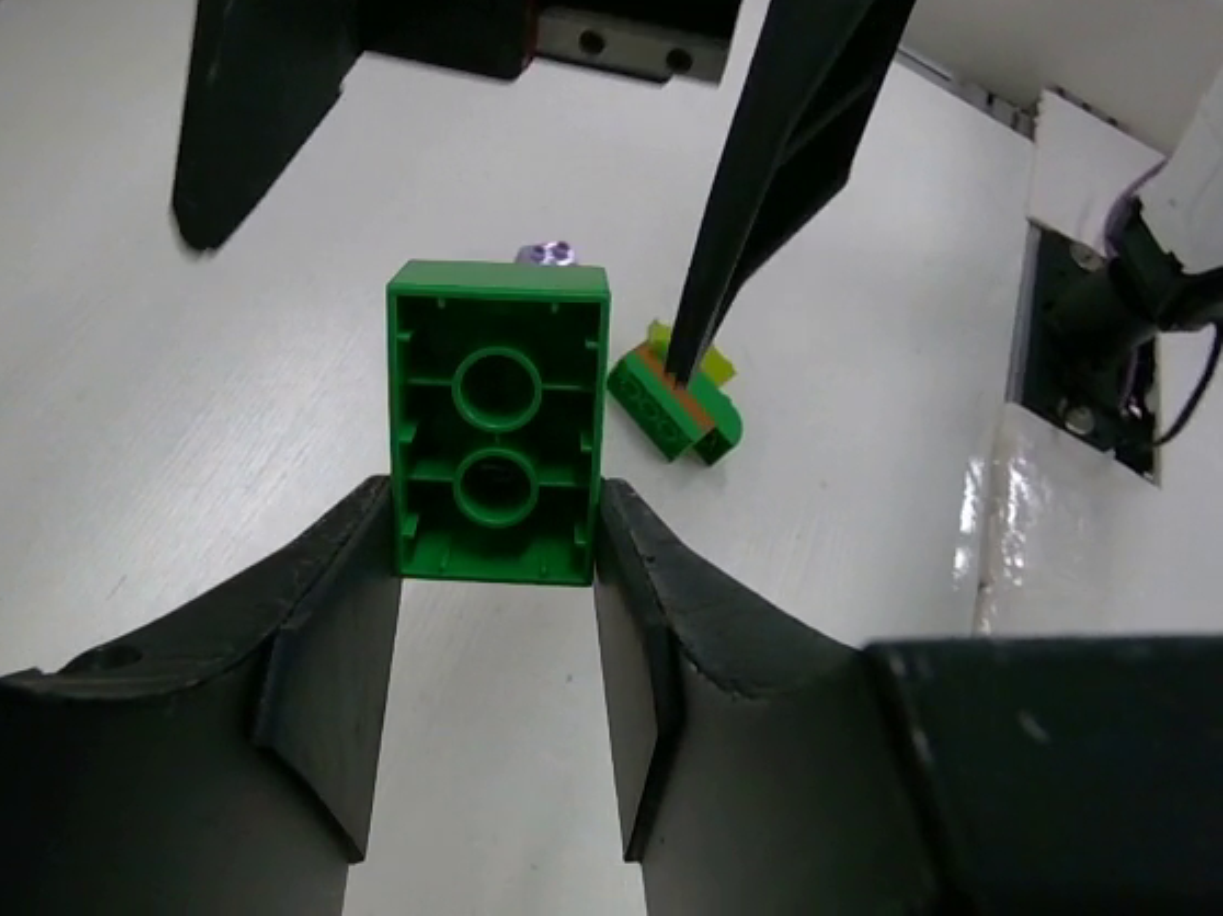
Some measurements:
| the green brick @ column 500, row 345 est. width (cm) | 3.3 |
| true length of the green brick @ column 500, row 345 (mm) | 51 |
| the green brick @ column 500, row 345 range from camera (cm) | 12.9 |
